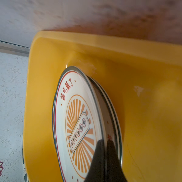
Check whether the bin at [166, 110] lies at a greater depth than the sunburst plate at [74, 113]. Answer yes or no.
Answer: No.
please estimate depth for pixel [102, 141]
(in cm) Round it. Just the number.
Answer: 9
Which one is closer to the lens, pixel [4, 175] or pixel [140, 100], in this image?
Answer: pixel [140, 100]
